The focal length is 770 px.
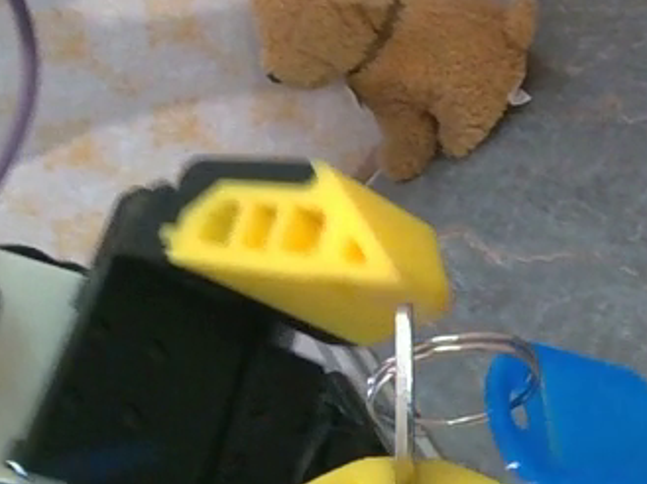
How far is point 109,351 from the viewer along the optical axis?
0.183 meters

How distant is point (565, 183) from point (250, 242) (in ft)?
1.471

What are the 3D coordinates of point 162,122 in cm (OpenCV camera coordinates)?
(-14.4, -10.9, 71.5)

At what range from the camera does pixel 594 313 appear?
0.496 meters

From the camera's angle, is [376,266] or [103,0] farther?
[103,0]

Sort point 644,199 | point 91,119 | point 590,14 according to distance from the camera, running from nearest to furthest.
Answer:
1. point 644,199
2. point 590,14
3. point 91,119

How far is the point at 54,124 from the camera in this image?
68.3cm

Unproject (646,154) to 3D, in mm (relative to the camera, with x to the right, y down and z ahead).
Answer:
(230, -62, 525)

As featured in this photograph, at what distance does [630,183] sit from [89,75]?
0.452 meters

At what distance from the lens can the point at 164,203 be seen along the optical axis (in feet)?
0.621

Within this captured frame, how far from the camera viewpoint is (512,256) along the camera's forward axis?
1.869 feet

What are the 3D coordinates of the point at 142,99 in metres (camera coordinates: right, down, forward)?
(-0.158, -0.127, 0.697)

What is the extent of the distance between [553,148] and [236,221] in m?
0.468

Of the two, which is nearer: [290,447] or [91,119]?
[290,447]

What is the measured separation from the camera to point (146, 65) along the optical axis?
0.684 m

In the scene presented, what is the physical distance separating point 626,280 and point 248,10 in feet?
1.329

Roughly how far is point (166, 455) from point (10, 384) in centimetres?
3.8

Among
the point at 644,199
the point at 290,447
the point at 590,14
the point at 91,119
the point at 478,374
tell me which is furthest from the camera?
the point at 91,119

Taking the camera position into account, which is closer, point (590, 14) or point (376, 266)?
point (376, 266)

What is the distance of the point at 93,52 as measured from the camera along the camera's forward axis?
66.4 cm

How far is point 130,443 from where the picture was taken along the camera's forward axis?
184mm

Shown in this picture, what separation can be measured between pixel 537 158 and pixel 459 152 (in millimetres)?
78

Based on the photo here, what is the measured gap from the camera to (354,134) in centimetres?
79.0
